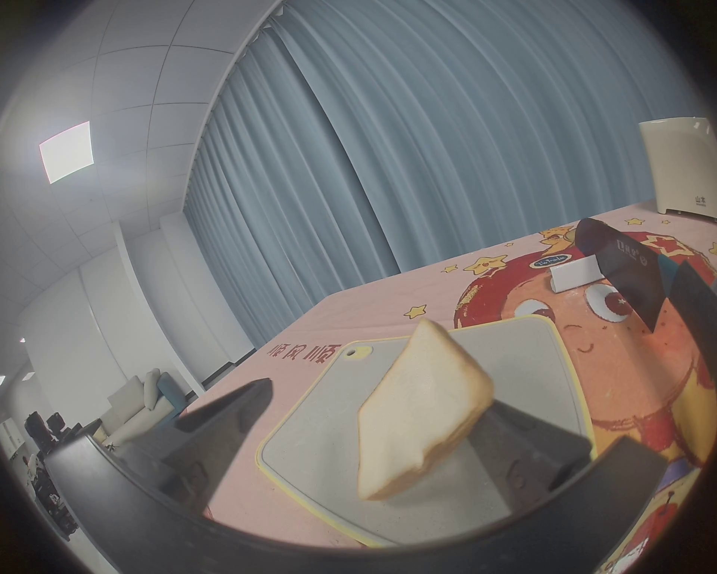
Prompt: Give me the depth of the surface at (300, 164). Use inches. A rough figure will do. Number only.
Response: 42

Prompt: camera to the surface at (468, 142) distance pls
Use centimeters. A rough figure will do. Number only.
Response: 63

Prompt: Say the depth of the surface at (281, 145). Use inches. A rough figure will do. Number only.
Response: 42

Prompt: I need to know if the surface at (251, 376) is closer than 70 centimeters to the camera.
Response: Yes.

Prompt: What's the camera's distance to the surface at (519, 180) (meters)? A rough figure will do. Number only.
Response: 0.59

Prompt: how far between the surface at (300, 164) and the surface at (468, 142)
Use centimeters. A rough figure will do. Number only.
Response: 94

